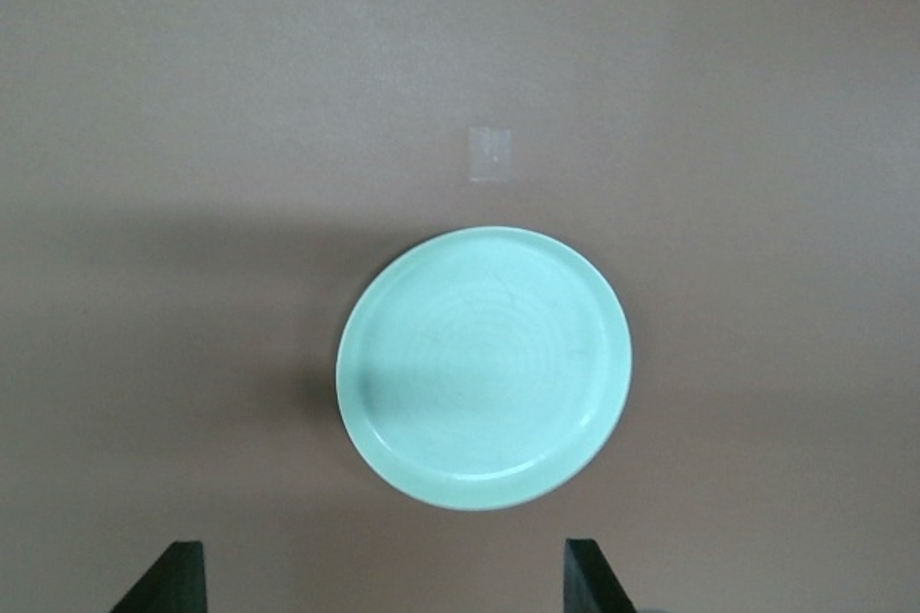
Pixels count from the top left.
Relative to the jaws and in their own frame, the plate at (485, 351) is 5.0 cm to the right, 2.5 cm up and 22.3 cm forward.
